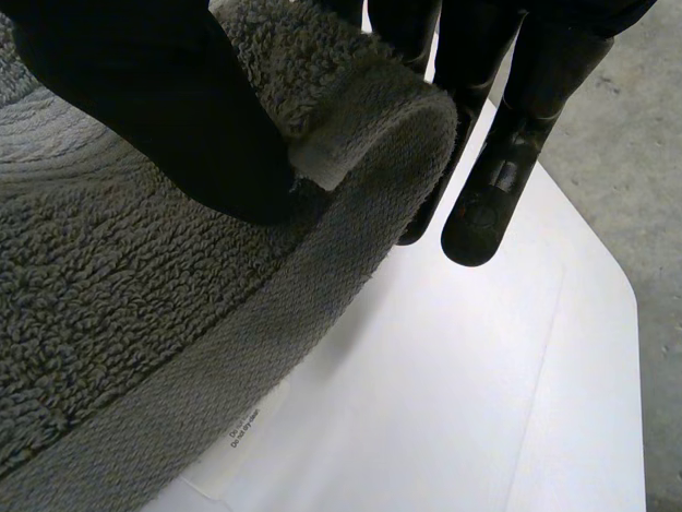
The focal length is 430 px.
Distance (point (615, 94), point (589, 159)) (mm) = 78
estimated depth of point (589, 159) (mm) = 525
point (669, 67) → point (648, 254) length (mm) = 219
point (615, 94) depth estimate (mm) = 484
point (669, 67) depth (from camera) (mm) = 451
depth to point (606, 109) (mm) = 495
point (668, 200) camera distance (mm) = 502
point (667, 154) distance from viewpoint (mm) = 484
